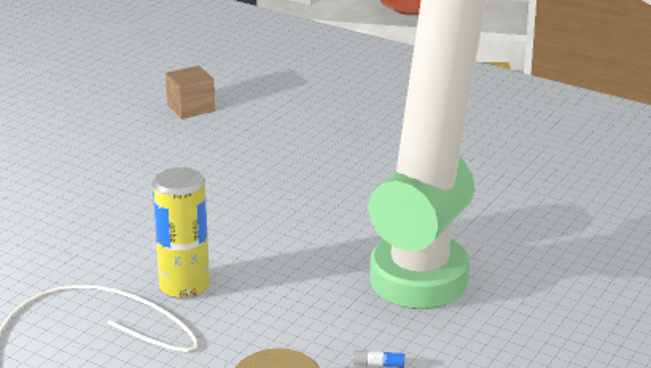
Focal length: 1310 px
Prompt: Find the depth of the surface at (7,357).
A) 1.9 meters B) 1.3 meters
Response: B) 1.3 meters

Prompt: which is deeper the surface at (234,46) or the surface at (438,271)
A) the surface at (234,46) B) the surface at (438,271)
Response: A) the surface at (234,46)

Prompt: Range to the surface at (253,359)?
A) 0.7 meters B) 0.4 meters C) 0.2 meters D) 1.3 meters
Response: D) 1.3 meters

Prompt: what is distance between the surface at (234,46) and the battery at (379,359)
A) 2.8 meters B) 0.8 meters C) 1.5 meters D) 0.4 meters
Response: B) 0.8 meters

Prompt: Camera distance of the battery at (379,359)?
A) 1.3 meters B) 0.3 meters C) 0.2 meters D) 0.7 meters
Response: A) 1.3 meters

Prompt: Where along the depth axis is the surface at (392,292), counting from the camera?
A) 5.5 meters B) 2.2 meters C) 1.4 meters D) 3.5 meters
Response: C) 1.4 meters

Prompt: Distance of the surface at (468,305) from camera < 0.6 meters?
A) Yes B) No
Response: B) No

